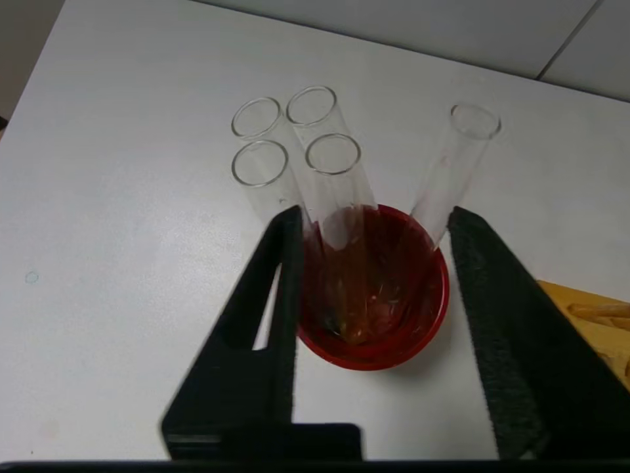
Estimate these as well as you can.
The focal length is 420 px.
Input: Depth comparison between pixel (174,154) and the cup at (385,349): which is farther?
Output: pixel (174,154)
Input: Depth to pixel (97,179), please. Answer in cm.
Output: 32.9 cm
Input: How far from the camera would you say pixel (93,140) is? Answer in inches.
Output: 13.2 in
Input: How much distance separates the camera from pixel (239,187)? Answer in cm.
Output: 32.0 cm
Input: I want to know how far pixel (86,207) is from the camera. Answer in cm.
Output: 32.4 cm
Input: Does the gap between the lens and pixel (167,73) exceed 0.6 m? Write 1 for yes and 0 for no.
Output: 0
